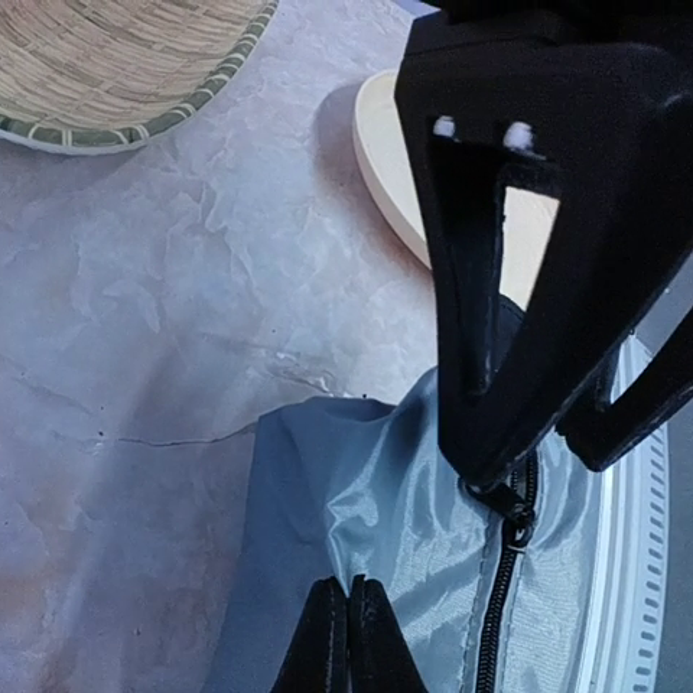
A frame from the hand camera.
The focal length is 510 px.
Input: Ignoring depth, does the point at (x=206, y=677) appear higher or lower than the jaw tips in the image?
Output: Lower
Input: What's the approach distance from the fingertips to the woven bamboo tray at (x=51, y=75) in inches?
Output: 6.9 in
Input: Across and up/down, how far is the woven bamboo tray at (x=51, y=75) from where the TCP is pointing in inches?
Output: Left: 5.6 in; up: 4.7 in
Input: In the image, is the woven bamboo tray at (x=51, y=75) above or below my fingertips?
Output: Above
